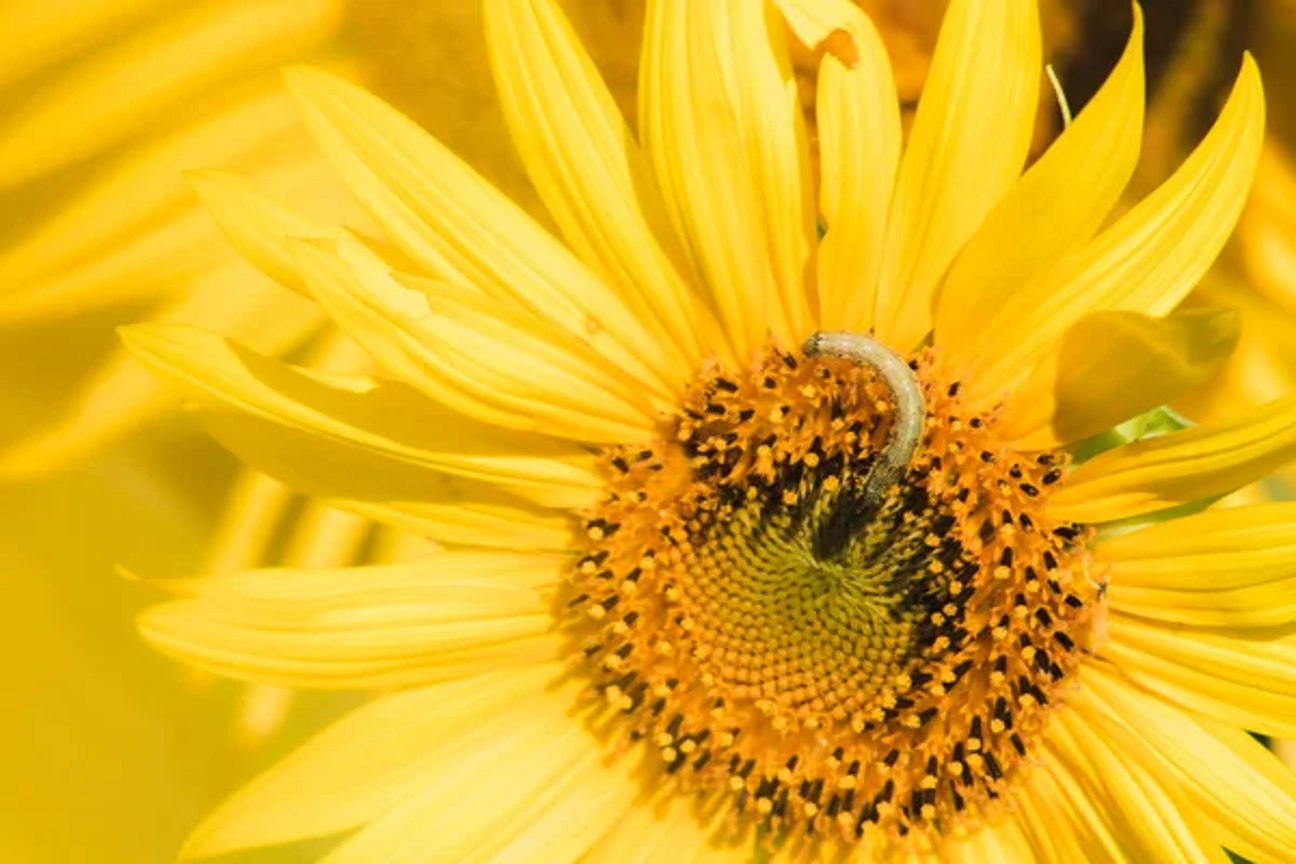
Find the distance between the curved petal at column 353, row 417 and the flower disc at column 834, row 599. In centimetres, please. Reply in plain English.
They're about 6.1 centimeters apart.

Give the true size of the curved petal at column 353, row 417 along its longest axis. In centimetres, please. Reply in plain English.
That's around 5.7 centimeters.

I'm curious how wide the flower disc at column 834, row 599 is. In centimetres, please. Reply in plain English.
roughly 5.9 centimeters

